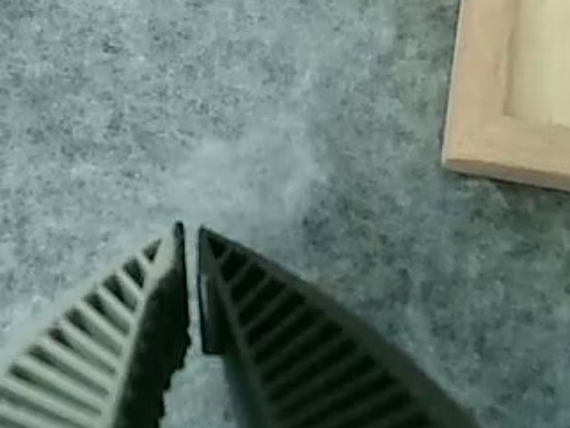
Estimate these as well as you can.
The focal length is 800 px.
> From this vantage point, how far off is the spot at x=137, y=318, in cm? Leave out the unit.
10.7
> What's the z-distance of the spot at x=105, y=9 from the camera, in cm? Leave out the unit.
17.3
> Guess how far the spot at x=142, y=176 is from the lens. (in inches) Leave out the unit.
6.5
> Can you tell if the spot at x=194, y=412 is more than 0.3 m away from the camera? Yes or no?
no
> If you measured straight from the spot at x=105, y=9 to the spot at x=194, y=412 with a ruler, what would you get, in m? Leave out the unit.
0.087
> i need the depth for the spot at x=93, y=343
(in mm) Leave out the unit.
103
